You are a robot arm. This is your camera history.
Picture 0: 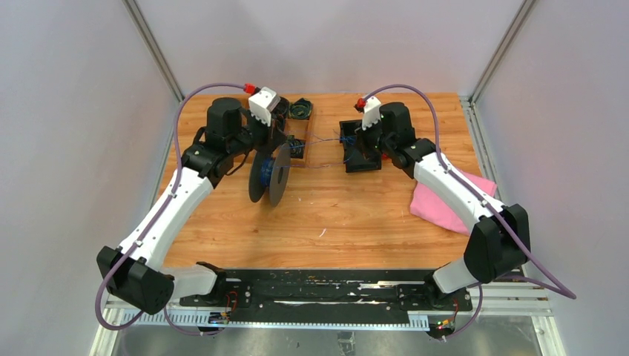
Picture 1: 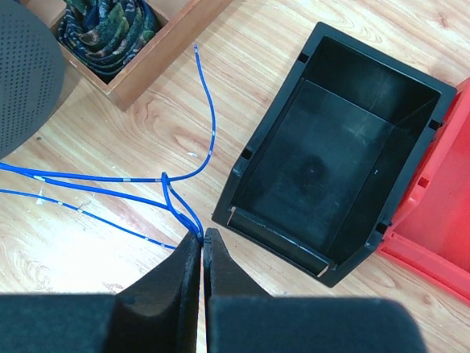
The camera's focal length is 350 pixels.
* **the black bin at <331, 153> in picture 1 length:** 18 centimetres.
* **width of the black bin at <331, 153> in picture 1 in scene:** 12 centimetres.
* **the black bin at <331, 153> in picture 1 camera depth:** 34 centimetres.
